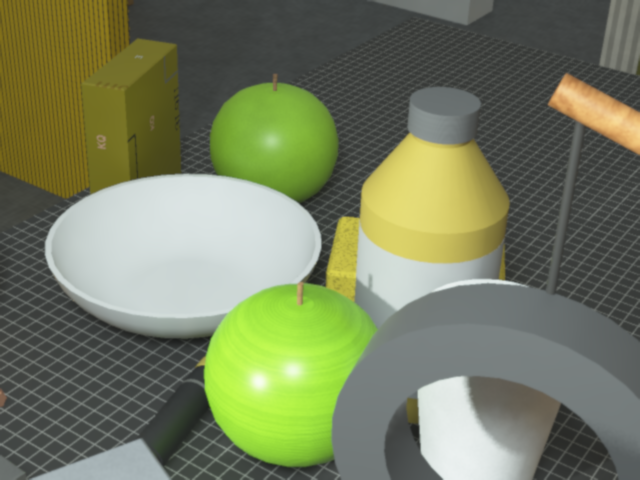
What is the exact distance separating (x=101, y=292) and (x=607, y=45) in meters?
1.971

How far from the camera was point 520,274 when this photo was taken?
2.043 feet

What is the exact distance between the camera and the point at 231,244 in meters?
0.624

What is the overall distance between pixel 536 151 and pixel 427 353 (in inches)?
17.95

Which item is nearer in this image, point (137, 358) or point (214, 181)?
point (137, 358)

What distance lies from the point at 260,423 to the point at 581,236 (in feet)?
0.974

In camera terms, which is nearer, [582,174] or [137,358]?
[137,358]

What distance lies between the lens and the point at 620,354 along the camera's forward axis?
318 mm

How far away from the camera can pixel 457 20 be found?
2770 millimetres

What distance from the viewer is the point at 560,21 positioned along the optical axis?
9.252 feet

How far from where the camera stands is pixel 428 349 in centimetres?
32.9

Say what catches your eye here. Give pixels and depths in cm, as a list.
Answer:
- bowl [179,251]: 62.3 cm

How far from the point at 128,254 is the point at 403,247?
0.208 m

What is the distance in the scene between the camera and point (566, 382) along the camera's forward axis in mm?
316

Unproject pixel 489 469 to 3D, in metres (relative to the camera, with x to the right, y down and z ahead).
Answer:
(0.070, 0.094, 0.445)

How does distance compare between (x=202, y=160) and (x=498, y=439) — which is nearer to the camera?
(x=498, y=439)

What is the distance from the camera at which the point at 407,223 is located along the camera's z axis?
45.7cm

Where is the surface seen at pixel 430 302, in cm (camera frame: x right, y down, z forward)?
(3.5, 2.0, 34.1)
